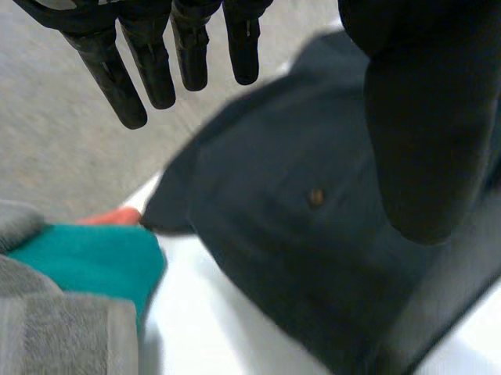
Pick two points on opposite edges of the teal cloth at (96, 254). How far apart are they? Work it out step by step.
Real size ≈ 12.7 cm
Opposite edges: (45, 228), (155, 286)
Size in pixels = √((155 - 45)² + (286 - 228)²) = 124 px
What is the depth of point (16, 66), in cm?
53.1
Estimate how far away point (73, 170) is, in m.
0.60
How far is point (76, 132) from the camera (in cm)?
59.2
